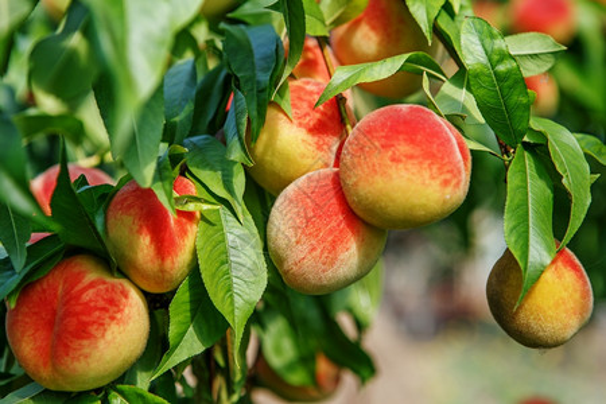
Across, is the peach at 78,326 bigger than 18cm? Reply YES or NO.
NO
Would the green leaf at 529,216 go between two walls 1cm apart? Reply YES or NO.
NO
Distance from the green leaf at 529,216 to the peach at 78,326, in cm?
24.1cm
